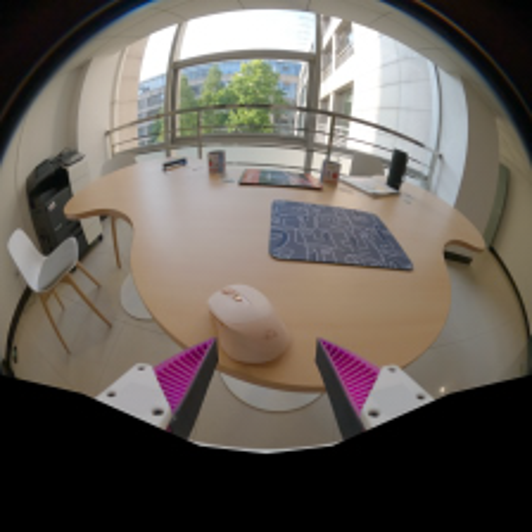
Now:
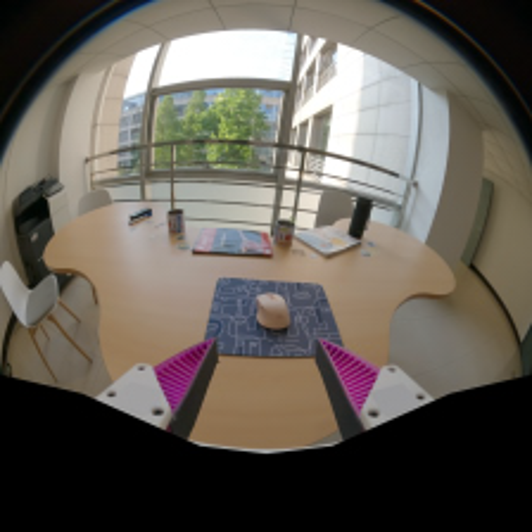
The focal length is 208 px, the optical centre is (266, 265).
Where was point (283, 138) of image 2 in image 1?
[312, 103]
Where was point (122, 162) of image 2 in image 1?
[145, 131]
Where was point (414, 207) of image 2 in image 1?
[440, 178]
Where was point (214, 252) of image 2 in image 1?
[263, 183]
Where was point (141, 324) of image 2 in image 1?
[188, 237]
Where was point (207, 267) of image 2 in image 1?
[258, 193]
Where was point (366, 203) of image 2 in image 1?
[402, 156]
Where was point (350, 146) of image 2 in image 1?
[375, 116]
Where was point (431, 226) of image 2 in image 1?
[456, 197]
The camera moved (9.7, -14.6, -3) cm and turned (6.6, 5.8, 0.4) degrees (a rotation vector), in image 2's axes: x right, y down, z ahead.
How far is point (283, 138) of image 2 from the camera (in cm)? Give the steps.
Same point in image 1: (312, 103)
Lens distortion: too large to triangulate
Depth by eye ≈ 176.2 cm
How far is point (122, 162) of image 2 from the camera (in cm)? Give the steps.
Same point in image 1: (145, 131)
Lens distortion: too large to triangulate
Depth by eye ≈ 182.6 cm
